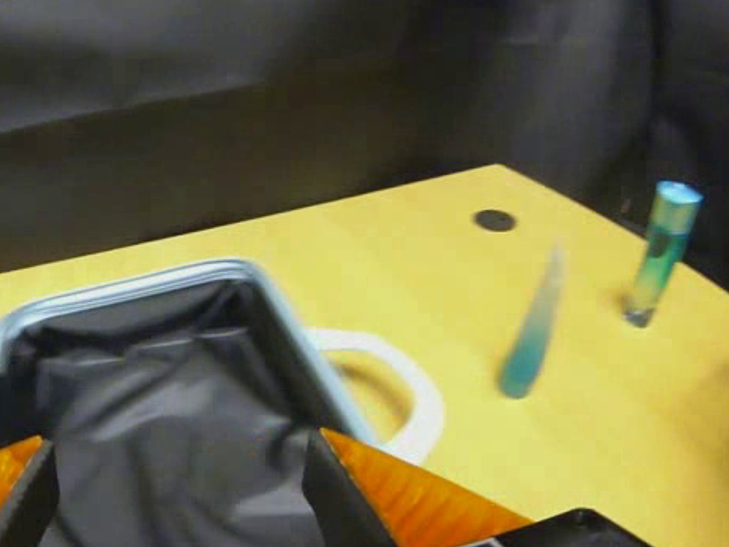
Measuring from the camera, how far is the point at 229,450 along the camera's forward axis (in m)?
0.294

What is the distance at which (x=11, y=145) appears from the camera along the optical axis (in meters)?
0.397

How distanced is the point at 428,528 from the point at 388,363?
0.246 metres

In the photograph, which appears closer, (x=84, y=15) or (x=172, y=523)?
(x=172, y=523)

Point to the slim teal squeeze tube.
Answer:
(536, 326)

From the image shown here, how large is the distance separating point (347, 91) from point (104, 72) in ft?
0.893

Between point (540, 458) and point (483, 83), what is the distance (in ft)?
1.757

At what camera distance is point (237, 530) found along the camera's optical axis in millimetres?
247

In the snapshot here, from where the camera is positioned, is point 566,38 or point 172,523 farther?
point 566,38

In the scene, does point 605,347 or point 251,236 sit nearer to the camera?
point 605,347

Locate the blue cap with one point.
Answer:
(661,253)

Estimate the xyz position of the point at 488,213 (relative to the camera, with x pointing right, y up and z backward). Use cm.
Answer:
(15.7, 7.8, -61.7)

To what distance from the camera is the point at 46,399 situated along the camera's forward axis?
304mm

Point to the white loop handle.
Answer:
(404,393)

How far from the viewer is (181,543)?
0.235m

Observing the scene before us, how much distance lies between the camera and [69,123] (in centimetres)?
41.6

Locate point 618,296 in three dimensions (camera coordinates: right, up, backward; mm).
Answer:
(269, -31, -482)

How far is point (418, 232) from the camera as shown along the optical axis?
0.575 metres

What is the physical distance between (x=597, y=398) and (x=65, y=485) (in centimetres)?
38.6

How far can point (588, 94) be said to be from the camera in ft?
2.325
